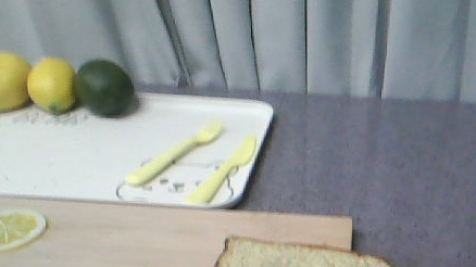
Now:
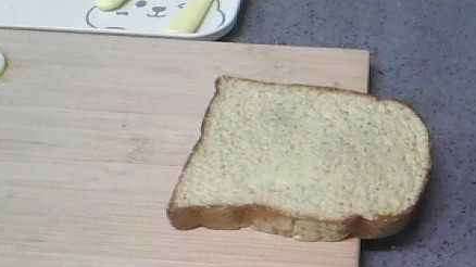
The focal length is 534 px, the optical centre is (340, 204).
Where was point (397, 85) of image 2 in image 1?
[376, 245]
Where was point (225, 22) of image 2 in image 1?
[234, 195]
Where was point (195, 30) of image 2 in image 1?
[208, 201]
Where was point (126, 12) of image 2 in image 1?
[151, 187]
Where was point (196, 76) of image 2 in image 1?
[207, 236]
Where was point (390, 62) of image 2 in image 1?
[370, 227]
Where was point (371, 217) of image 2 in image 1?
out of view
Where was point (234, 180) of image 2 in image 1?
out of view
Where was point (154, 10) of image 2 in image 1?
[175, 186]
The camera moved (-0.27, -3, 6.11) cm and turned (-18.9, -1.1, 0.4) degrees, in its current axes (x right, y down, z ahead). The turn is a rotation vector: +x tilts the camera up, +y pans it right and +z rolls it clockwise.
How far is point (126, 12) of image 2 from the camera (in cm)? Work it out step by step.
Same point in image 1: (151, 187)
Lens distortion: small
With the camera's turn undone = (151, 187) rotated by (18.9, 1.1, -0.4) degrees = (149, 4)
Parallax in x = 149 − 126 = 23 px
Pixels from centre = 149 − 340 = -191 px
Depth = (focal length × move right − pixels from centre × move ahead) / parallax = (534 × (-0.27) − (-191) × 6.11) / 23 = (-144.18 − (-1167.01)) / 23 = 1022.83 / 23 = 44.5 cm
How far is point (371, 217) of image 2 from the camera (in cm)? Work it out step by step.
Same point in image 1: out of view, so can't triangulate
Estimated depth ≈ 28.8 cm
